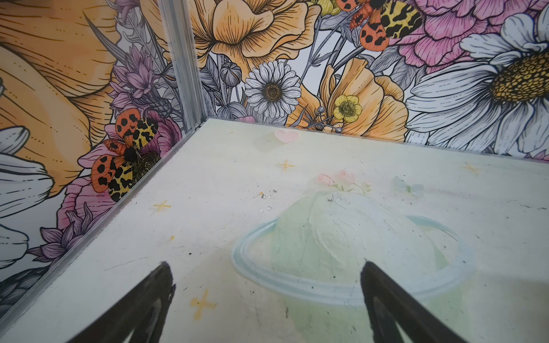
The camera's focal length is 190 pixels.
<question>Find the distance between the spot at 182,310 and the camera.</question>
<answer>7.0 in, roughly.</answer>
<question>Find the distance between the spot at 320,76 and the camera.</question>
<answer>15.7 in, roughly.</answer>
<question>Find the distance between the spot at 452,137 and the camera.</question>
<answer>16.1 in, roughly.</answer>
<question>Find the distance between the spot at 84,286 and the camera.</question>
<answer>7.4 in, roughly.</answer>
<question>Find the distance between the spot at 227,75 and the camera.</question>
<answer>17.4 in, roughly.</answer>
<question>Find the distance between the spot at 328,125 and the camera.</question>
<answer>17.9 in, roughly.</answer>
